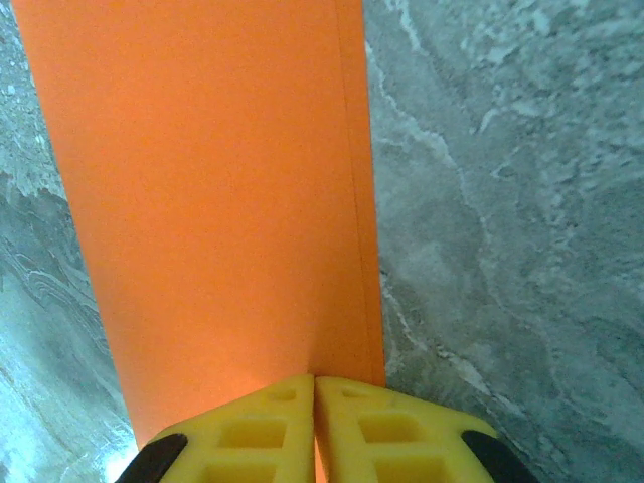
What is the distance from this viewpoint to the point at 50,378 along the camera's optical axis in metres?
0.15

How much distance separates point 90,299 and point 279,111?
86mm

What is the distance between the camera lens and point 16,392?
0.18 m

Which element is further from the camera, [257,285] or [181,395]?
[181,395]

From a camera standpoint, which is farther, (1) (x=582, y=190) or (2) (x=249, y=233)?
(2) (x=249, y=233)

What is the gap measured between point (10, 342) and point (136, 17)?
0.15 metres

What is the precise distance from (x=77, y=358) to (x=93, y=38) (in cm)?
10.3

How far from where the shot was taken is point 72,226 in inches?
4.00

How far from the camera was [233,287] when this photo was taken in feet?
0.26

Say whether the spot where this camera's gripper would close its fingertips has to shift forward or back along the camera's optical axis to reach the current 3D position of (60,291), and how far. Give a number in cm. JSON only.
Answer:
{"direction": "forward", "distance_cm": 2.6}

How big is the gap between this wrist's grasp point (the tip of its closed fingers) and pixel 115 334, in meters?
0.06

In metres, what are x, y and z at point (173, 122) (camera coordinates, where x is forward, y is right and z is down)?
(0.071, -0.027, -0.022)

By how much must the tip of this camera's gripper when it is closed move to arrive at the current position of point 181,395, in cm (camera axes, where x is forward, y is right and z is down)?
(1.1, -3.9, 0.6)

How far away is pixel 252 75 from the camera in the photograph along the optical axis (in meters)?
0.06

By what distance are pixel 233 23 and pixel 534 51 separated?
41 mm

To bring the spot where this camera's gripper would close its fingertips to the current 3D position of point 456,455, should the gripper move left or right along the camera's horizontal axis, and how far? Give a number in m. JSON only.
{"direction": "right", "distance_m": 0.016}

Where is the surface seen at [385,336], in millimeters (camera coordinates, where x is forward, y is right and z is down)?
(65, 10, 16)

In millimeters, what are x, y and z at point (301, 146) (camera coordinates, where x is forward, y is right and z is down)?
(60, -3, -15)

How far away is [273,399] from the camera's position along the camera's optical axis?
0.07 metres

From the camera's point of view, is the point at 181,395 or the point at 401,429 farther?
the point at 181,395

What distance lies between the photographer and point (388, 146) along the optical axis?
0.05 meters

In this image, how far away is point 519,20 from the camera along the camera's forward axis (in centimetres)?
4.2

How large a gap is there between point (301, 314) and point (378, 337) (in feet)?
0.05

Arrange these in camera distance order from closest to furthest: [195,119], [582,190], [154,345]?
[582,190]
[195,119]
[154,345]

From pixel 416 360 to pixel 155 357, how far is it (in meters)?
0.07

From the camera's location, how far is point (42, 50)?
0.08 meters

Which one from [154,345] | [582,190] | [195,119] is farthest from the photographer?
[154,345]
